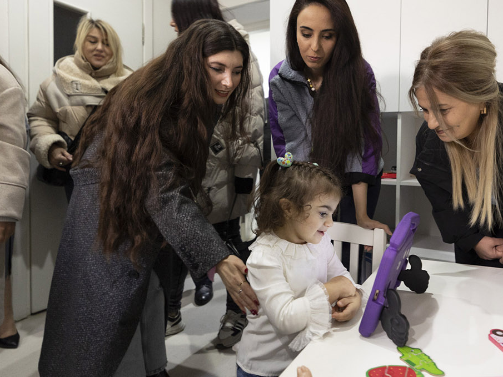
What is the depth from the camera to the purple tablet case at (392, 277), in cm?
79.0
